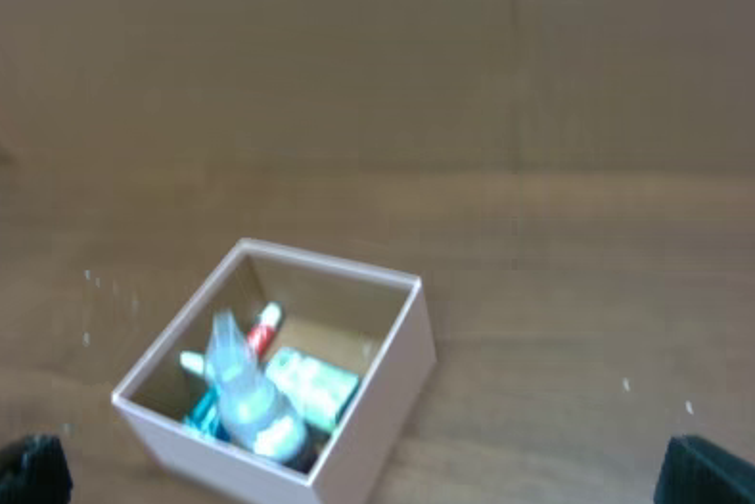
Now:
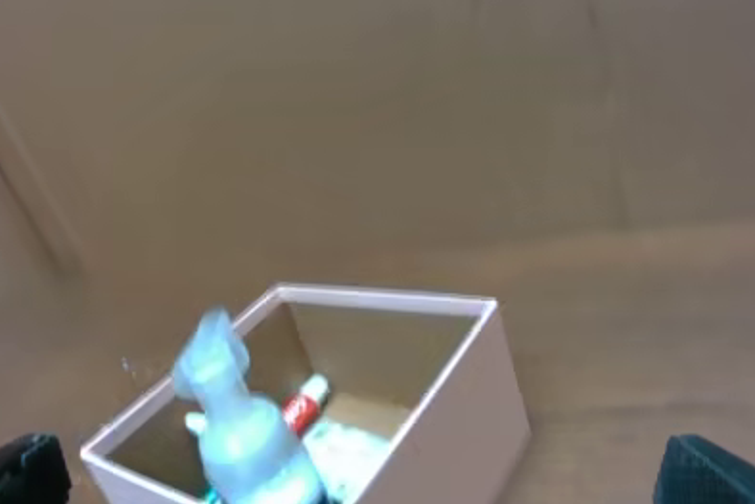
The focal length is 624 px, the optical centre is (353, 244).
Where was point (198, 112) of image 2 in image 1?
[133, 29]
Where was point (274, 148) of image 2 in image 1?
[213, 71]
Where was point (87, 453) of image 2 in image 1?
[116, 398]
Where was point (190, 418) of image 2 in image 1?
[184, 357]
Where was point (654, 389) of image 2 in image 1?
[524, 326]
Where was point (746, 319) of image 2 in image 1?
[594, 268]
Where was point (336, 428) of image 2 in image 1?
[295, 357]
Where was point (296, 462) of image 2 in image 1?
[288, 417]
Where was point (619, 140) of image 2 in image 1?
[521, 102]
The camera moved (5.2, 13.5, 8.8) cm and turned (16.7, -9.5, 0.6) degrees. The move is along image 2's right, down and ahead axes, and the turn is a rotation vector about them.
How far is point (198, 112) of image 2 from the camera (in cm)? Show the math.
In image 1: (133, 29)
Lens distortion: small
Corrected for the turn = (133, 29) rotated by (-16.7, 9.5, -0.6) degrees = (252, 225)
Shift in y = 225 - 112 = 113 px
Pixels from centre = 225 - 244 = -19 px
Depth = (focal length * move down - pixels from centre * move ahead) / shift = (624 * 13.5 - (-19) * 8.8) / 113 = (8424 - (-167.2)) / 113 = 8591.2 / 113 = 76.0 cm
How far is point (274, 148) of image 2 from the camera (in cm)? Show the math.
In image 1: (213, 71)
Lens distortion: small
Corrected for the turn = (213, 71) rotated by (-16.7, 9.5, -0.6) degrees = (322, 260)
Shift in y = 260 - 148 = 112 px
Pixels from centre = 260 - 244 = 16 px
Depth = (focal length * move down - pixels from centre * move ahead) / shift = (624 * 13.5 - 16 * 8.8) / 112 = (8424 - 140.8) / 112 = 8283.2 / 112 = 74.0 cm
